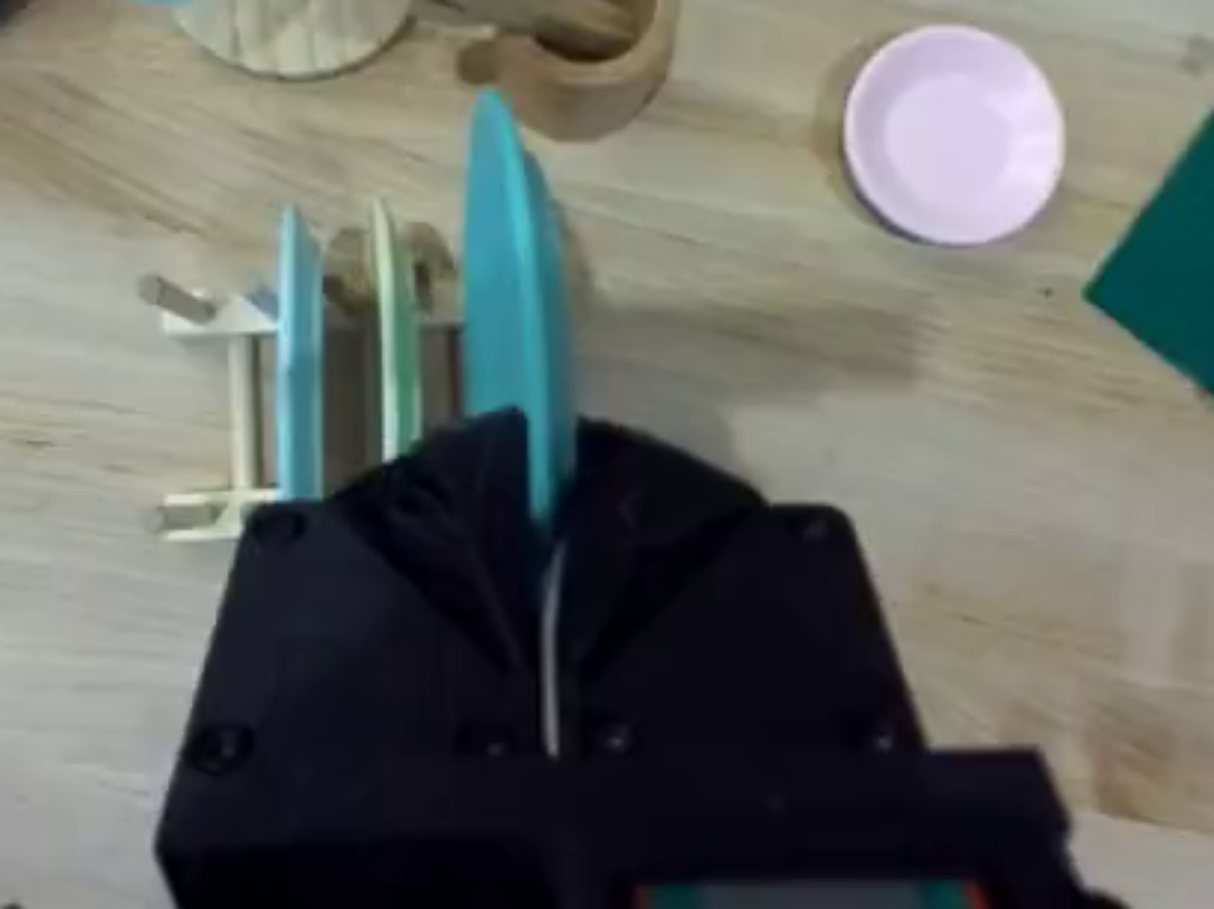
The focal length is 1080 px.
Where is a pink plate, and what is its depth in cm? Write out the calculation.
Position in the image: (954, 119)
Edge pixels: (845, 136), (1061, 136)
Size in the image = 1061 - 845 = 216 px
True size ≈ 7.7 cm
Depth = focal length · true size / size in the image = 1080 · 7.7 / 216 = 38.5 cm
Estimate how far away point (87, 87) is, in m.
0.38
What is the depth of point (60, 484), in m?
0.37
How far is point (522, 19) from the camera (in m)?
0.32
